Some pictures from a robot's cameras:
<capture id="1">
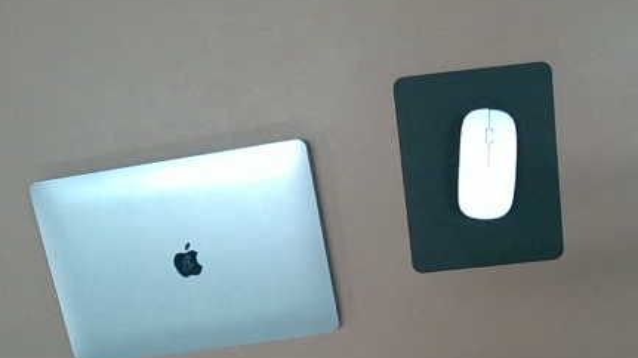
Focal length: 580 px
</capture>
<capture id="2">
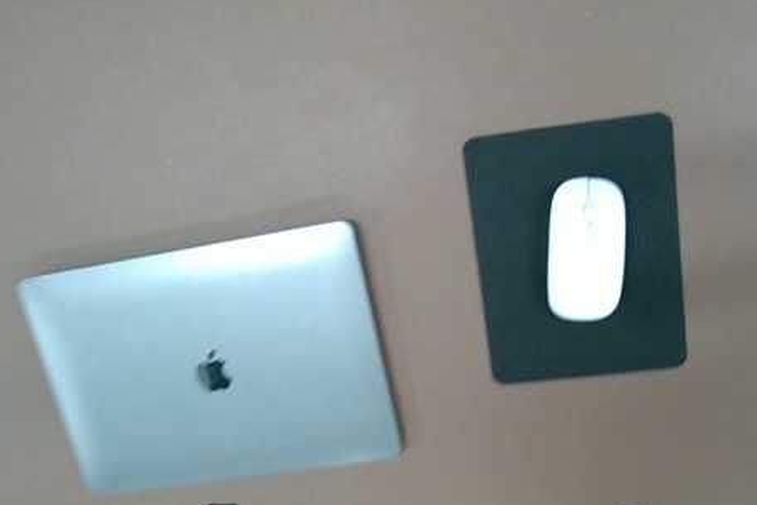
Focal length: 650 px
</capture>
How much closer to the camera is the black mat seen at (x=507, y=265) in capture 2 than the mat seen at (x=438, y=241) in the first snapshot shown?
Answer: 9.1cm
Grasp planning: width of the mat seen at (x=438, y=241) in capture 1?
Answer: 16.3cm
